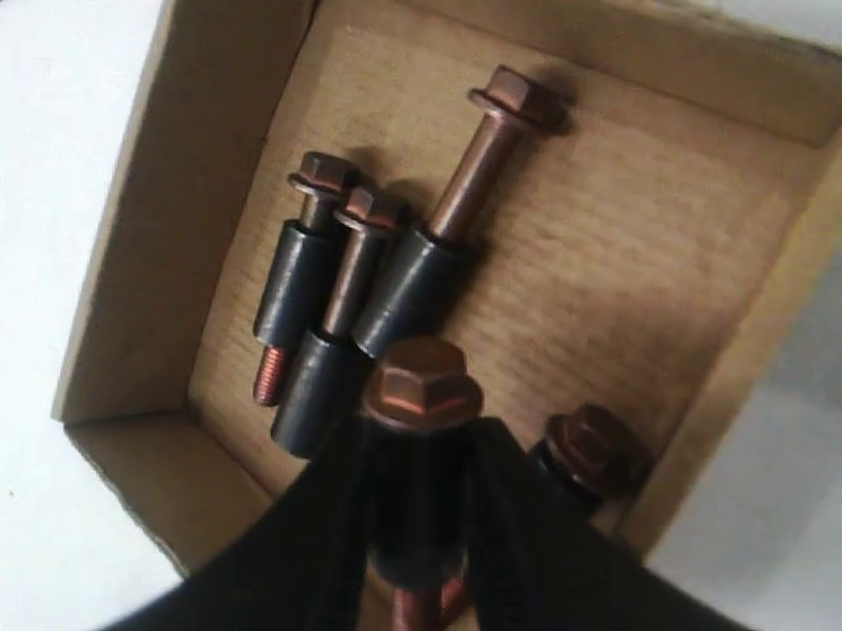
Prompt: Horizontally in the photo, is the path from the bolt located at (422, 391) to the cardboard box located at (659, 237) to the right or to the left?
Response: right

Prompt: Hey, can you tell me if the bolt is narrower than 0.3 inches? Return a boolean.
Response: false

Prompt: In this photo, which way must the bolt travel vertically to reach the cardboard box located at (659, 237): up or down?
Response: up

